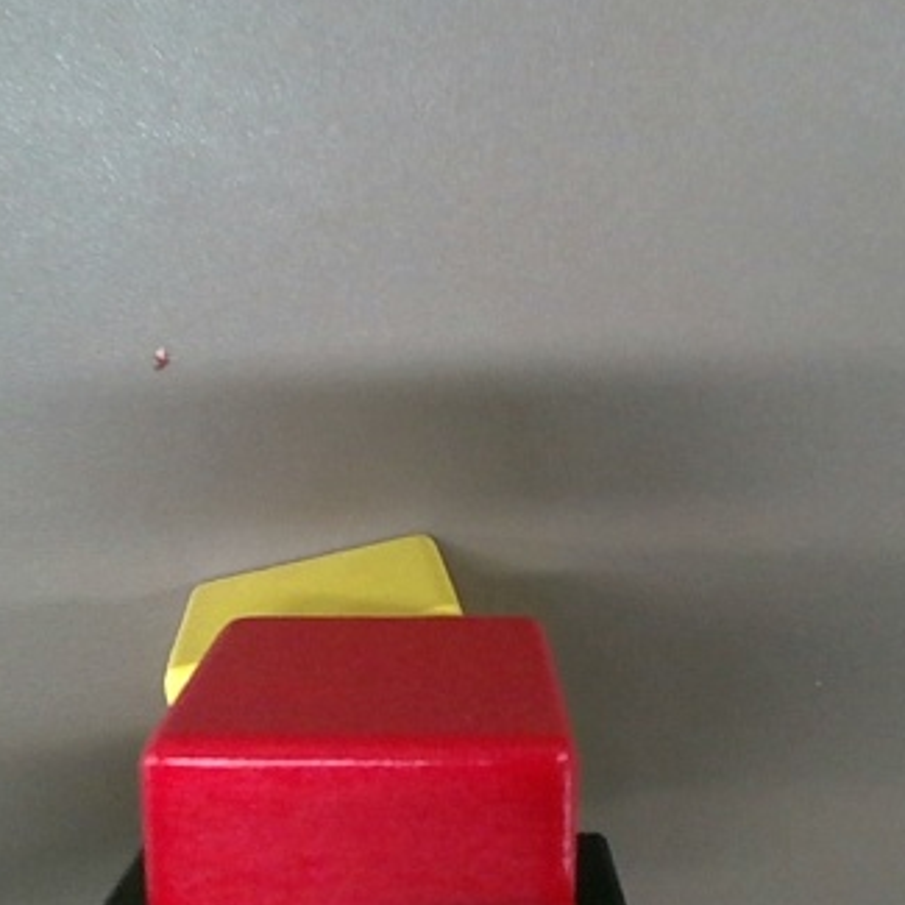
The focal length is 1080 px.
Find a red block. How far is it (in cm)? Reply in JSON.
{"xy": [357, 778], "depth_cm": 12.6}
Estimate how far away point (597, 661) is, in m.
0.23
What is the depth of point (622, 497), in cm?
22.8
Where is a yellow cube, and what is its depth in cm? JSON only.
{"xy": [394, 575], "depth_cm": 20.7}
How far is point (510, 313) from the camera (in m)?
0.22
